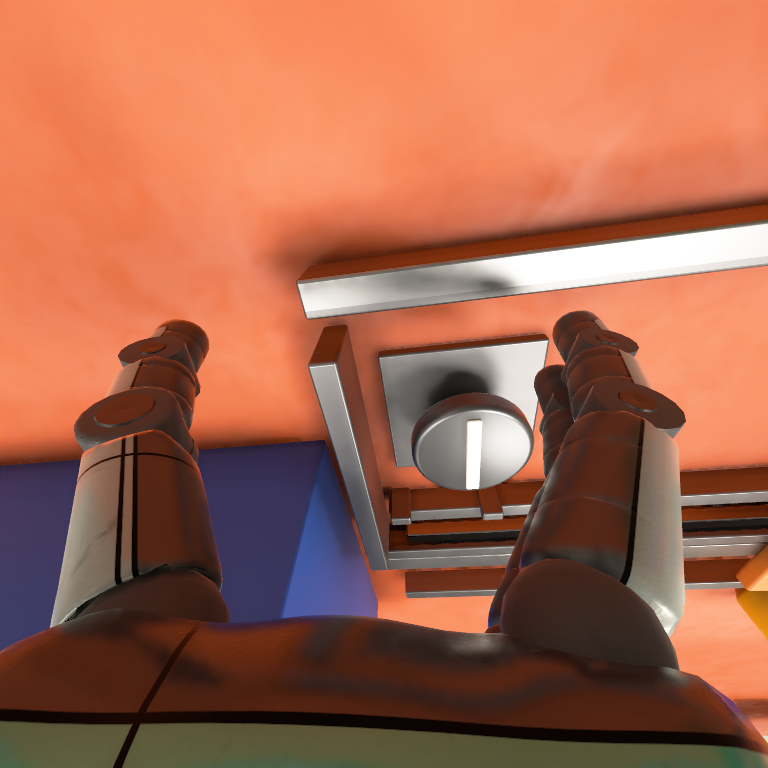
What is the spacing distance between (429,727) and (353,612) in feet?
1.000

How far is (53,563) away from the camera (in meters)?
0.186

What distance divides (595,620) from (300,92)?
184mm

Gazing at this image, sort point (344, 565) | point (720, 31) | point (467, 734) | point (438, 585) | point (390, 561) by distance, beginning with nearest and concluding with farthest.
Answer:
point (467, 734) < point (720, 31) < point (344, 565) < point (390, 561) < point (438, 585)

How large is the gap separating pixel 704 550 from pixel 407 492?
0.249 m

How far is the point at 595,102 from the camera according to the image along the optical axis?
13.2 centimetres

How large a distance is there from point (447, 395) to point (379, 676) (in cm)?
18.5

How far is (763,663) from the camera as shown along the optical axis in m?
0.485

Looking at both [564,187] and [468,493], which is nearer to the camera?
[564,187]

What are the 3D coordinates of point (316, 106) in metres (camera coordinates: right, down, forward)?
(-0.028, -0.116, 0.135)

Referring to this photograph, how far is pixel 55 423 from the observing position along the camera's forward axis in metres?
0.242

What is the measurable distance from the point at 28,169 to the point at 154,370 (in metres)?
0.151

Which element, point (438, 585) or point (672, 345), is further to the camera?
point (438, 585)

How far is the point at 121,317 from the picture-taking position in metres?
0.191

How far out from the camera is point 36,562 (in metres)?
0.188

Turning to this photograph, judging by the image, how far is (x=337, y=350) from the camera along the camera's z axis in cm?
16.3

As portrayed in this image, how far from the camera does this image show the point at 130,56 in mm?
128

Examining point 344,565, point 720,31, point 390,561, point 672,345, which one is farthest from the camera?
point 390,561

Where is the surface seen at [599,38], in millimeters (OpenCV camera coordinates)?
(81, -130, 121)

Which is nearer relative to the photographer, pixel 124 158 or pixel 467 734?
pixel 467 734

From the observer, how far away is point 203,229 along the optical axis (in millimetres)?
163

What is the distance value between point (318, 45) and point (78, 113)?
0.107 m

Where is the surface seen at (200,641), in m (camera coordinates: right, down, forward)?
(-0.019, 0.027, 0.034)
